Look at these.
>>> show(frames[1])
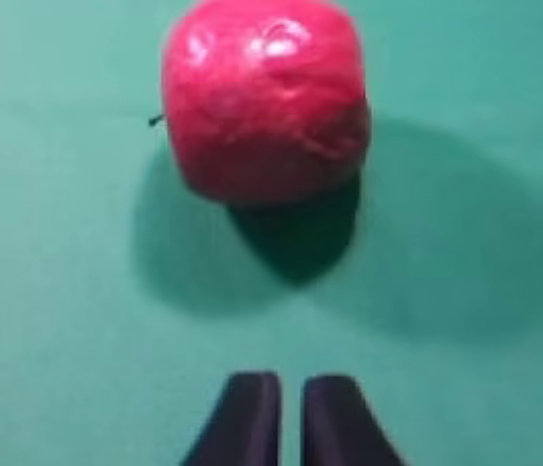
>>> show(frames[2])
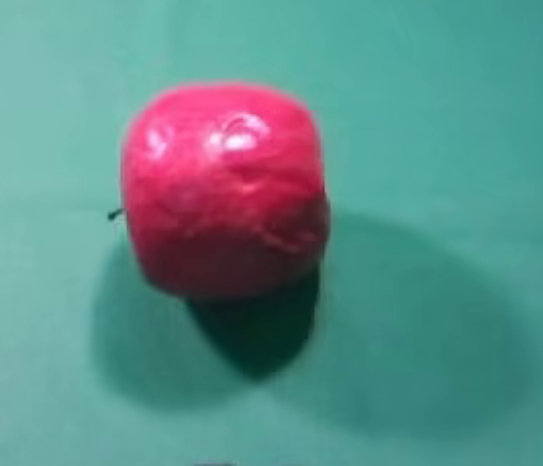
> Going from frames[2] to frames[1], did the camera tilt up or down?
down
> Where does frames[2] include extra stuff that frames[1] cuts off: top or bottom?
top
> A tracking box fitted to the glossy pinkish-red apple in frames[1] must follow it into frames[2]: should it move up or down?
down
